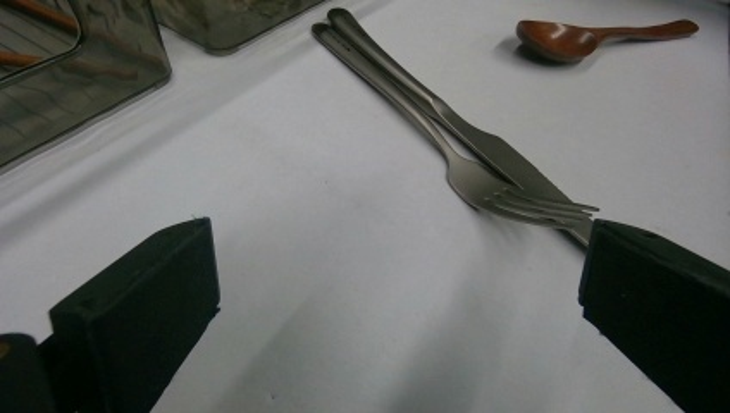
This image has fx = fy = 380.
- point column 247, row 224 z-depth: 14.5 cm
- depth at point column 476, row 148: 18.0 cm
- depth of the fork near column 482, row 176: 17.1 cm
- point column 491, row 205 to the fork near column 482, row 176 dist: 1.9 cm
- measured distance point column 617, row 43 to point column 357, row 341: 29.5 cm
